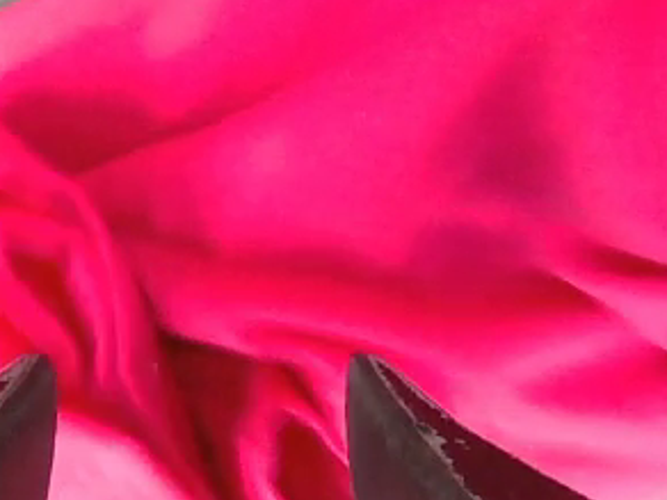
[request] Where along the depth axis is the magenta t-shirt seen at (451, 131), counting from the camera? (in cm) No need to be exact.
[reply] 16 cm
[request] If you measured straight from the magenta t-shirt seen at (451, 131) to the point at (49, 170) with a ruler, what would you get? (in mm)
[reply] 78 mm
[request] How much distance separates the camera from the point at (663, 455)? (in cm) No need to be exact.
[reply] 18 cm
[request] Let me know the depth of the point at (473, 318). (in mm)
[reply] 167 mm
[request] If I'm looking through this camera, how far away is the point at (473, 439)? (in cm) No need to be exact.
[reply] 11 cm
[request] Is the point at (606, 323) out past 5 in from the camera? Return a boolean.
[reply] true
